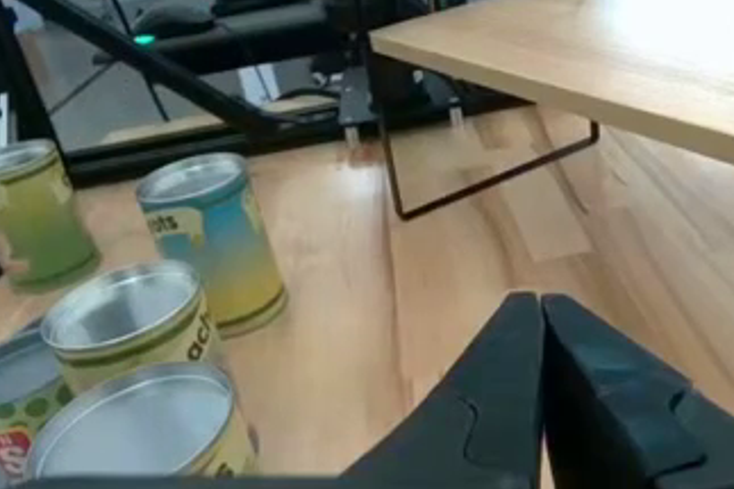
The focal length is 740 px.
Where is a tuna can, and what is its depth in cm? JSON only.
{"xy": [155, 424], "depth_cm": 24.2}
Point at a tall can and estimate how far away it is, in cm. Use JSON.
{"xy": [130, 321], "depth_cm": 30.8}
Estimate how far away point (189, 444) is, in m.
0.24
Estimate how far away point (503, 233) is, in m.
0.52
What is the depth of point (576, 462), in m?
0.08
